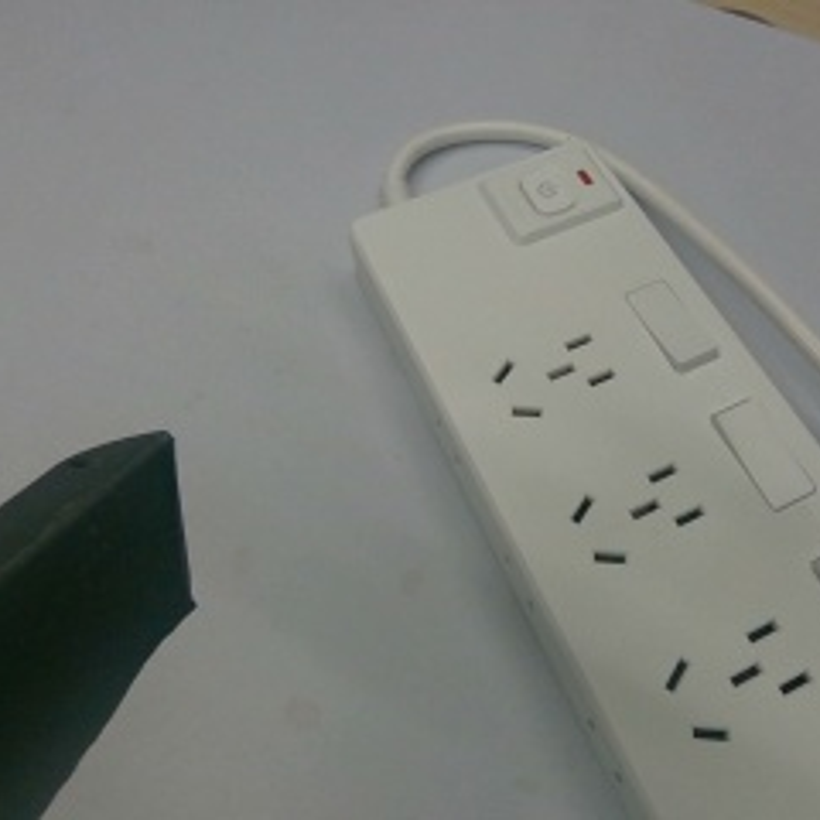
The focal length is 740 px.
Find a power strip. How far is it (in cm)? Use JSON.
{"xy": [780, 702], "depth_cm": 16.5}
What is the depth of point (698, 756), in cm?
16.0
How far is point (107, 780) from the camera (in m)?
0.179
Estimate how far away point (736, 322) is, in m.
0.237
